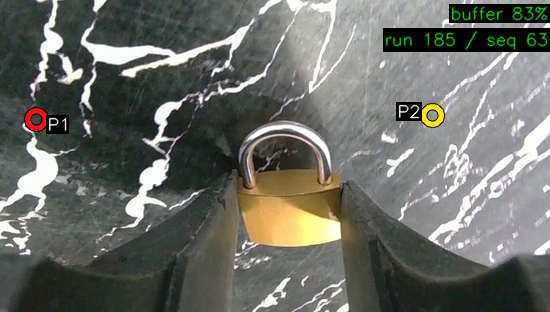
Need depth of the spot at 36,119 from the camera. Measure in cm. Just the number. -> 11.3
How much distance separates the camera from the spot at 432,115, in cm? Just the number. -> 15.8
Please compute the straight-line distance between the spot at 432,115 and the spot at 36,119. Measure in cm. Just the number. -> 13.9
